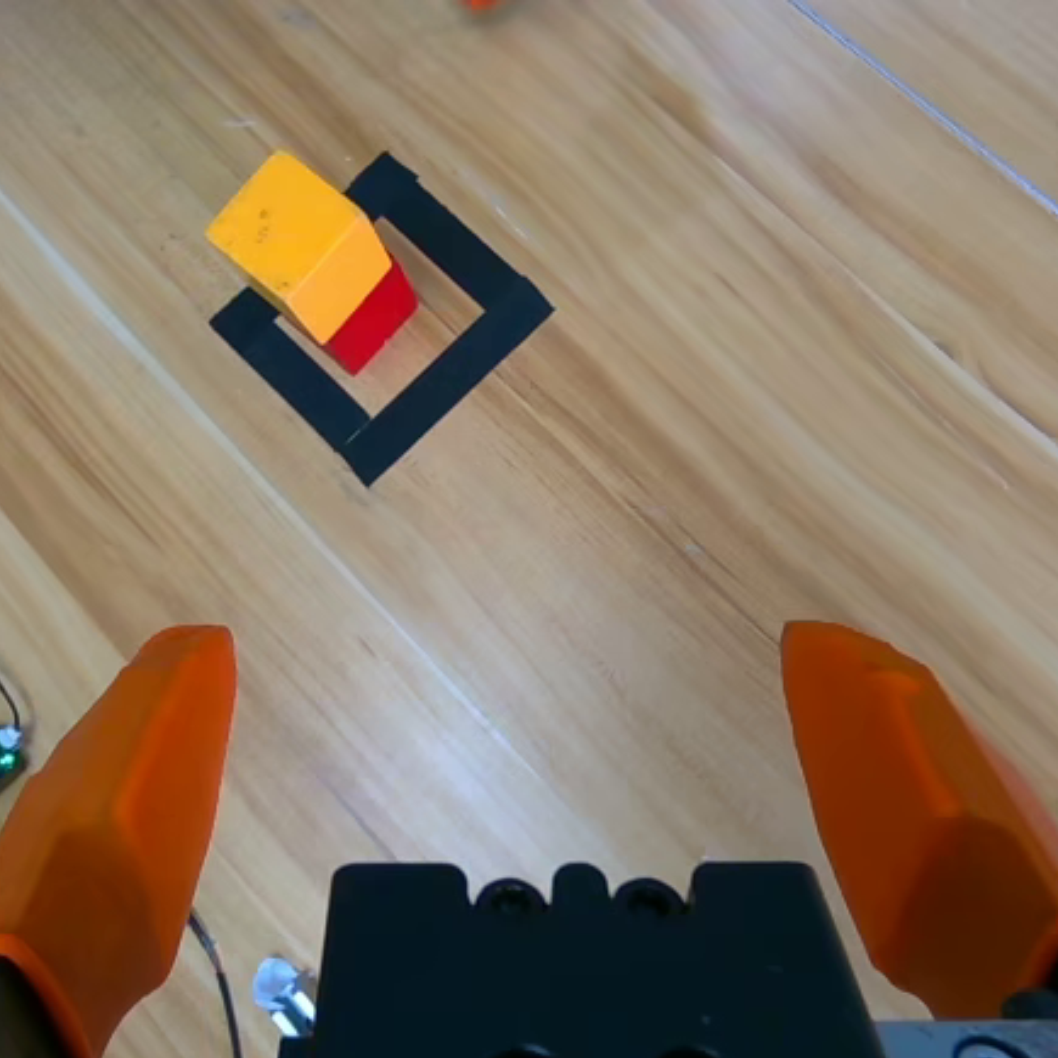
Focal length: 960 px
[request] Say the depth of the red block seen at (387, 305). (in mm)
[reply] 364 mm from the camera.
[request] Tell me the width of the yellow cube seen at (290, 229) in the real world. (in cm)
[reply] About 5.3 cm across.
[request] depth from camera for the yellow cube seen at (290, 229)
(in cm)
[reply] I'd estimate 31.1 cm.
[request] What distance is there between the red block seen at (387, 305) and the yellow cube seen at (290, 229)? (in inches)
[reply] Around 2.4 in.
